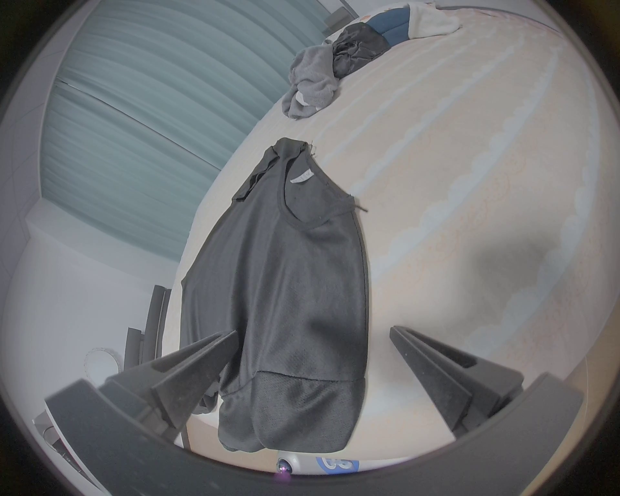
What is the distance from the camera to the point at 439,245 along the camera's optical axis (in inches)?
3.39

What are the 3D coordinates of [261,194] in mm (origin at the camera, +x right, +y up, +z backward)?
(-87, 97, -288)

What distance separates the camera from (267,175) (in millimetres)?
305

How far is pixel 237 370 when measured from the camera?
0.155 meters

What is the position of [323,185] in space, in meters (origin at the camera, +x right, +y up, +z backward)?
(0.016, 0.070, -0.181)

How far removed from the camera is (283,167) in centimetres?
25.8

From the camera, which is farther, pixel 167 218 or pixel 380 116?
pixel 167 218

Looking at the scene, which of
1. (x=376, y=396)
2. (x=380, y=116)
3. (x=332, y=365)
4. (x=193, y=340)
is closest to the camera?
(x=376, y=396)

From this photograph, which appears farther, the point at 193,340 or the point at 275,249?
the point at 193,340

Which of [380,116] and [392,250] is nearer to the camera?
[392,250]

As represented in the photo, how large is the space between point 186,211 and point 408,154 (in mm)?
2139

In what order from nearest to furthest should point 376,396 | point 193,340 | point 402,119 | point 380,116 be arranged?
point 376,396 < point 402,119 < point 380,116 < point 193,340

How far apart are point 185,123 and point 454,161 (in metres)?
1.764

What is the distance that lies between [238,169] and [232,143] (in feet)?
3.371

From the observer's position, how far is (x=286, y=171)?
0.252m

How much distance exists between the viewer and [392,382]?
0.244ft

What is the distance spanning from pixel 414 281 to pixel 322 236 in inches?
3.39

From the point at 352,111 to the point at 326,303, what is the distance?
26.6cm

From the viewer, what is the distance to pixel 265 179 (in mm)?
305

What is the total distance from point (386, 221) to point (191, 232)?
128.4cm

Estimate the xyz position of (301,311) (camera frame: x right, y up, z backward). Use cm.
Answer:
(-0.7, -5.2, -13.5)

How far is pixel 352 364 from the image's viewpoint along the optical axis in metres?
0.089

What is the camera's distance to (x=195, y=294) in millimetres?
369
